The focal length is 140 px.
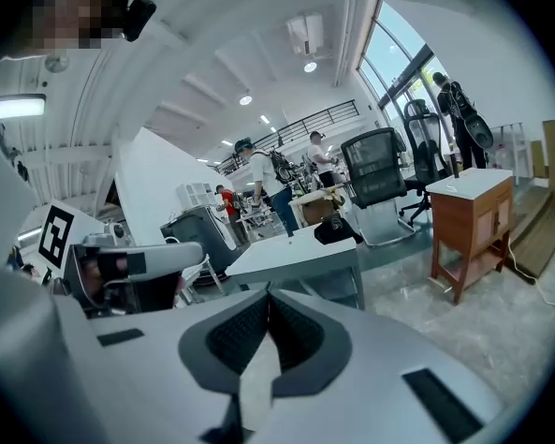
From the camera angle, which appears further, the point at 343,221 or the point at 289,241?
the point at 289,241

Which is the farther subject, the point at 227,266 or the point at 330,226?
the point at 227,266

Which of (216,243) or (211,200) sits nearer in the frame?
(216,243)

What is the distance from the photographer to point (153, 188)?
2263 mm

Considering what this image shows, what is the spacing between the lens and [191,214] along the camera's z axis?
5.377ft

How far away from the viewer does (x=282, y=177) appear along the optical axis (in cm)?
150.0

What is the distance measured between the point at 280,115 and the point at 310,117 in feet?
4.666

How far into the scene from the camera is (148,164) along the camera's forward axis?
2217mm

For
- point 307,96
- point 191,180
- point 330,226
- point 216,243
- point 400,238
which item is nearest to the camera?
point 330,226

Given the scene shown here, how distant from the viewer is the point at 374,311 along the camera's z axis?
2.804ft

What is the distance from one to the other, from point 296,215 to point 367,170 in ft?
2.531

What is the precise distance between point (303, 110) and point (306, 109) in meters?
0.134

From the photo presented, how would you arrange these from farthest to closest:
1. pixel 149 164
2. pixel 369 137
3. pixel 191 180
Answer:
pixel 191 180 → pixel 149 164 → pixel 369 137

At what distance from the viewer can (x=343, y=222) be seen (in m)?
0.768

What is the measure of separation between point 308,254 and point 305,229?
0.336 m

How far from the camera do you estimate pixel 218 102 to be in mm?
4251

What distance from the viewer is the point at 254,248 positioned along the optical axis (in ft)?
3.463

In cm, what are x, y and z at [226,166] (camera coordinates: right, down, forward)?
(-226.7, -252.9, 587.5)

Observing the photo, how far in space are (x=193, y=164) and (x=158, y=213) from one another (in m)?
2.127

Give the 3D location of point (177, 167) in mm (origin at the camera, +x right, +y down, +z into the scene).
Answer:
(-2599, -1439, 3035)

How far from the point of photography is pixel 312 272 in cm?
64.3

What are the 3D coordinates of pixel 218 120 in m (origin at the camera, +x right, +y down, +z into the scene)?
(-2.405, -4.246, 4.809)

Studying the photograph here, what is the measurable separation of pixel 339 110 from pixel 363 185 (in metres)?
6.347
